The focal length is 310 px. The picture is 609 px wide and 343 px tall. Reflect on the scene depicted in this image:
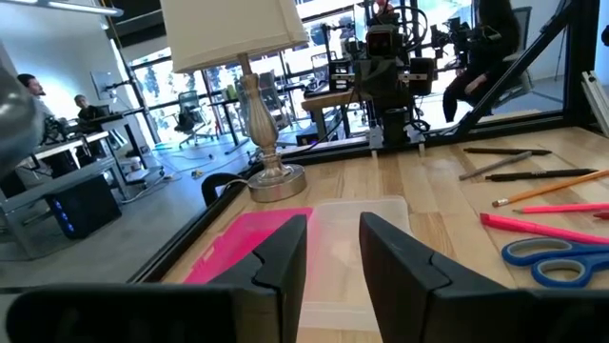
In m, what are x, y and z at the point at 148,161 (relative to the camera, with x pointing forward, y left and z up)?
(4.302, 2.212, 0.188)

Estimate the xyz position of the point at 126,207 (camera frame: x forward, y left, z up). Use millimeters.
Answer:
(3462, 2042, -364)

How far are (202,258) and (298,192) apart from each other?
0.848 feet

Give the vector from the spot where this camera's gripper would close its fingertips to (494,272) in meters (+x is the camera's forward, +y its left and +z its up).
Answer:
(0.209, -0.186, -0.082)

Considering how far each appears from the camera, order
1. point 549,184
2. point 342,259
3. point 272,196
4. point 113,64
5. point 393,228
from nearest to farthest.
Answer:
point 393,228, point 342,259, point 549,184, point 272,196, point 113,64

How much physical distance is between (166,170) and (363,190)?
411.9 cm

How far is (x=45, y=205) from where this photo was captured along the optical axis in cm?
290.7

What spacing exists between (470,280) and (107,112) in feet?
14.48

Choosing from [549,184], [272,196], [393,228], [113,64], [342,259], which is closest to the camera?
[393,228]

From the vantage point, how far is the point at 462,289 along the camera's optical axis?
0.06 metres

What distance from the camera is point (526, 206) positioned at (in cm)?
41.2

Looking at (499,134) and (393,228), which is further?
(499,134)

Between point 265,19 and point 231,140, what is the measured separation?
14.390ft

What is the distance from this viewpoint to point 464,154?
620 mm

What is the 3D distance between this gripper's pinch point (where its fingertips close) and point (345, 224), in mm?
363

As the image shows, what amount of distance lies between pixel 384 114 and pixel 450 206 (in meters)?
0.31

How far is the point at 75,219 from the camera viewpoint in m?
2.81

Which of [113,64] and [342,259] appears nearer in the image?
[342,259]

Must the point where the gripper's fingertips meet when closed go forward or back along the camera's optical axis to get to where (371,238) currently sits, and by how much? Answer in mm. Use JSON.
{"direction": "back", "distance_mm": 19}

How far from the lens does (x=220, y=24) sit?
0.49m

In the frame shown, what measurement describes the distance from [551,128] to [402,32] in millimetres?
377

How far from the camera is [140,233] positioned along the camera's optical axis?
2696mm

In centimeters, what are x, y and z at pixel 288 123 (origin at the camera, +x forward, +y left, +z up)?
(387.8, 22.4, 64.6)

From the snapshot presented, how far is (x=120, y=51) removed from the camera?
4.53 m

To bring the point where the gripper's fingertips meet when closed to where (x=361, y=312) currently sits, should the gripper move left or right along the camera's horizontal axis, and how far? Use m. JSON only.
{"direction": "right", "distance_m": 0.044}

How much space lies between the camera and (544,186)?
1.453 ft

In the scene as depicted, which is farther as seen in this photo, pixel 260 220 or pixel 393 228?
pixel 260 220
